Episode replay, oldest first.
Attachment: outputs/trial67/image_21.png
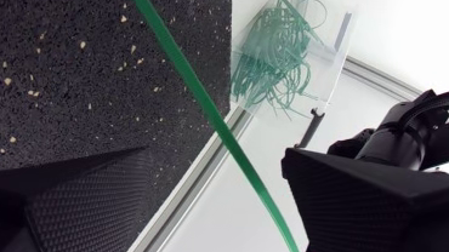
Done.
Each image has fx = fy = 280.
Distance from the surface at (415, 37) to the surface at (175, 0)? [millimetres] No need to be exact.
650 mm

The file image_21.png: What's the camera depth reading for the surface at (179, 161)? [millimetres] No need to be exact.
439 mm

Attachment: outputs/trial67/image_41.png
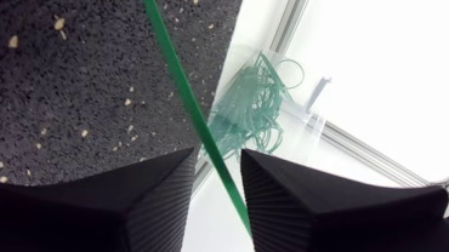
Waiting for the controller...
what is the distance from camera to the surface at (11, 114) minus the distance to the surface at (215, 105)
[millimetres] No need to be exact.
-349 mm

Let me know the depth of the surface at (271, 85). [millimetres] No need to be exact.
494 mm

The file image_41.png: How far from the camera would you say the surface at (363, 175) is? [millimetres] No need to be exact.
777 mm

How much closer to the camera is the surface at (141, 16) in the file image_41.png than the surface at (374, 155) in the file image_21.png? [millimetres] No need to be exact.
48 mm

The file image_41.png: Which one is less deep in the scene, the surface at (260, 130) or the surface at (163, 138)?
the surface at (163, 138)

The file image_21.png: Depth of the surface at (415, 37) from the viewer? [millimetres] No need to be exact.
566 mm

